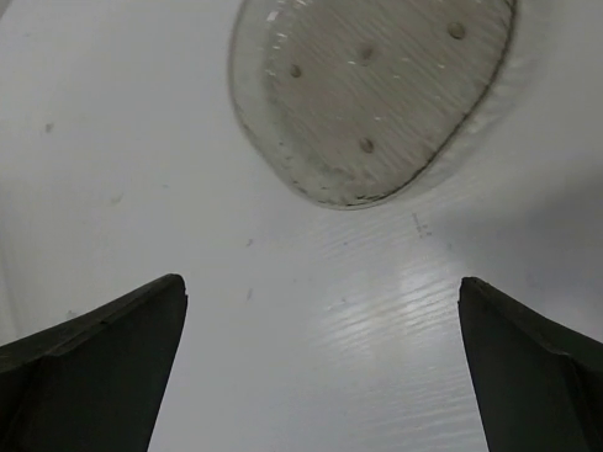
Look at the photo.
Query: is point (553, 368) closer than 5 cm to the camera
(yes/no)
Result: No
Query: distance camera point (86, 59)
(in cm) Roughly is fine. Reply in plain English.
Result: Around 39 cm.
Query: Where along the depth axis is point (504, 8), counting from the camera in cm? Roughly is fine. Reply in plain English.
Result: Depth: 19 cm.
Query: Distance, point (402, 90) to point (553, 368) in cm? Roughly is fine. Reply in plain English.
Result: The distance is about 17 cm.
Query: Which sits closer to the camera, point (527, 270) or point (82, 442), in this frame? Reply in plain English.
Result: It looks like point (82, 442) is nearer.
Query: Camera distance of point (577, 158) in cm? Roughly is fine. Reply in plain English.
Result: 18 cm from the camera.
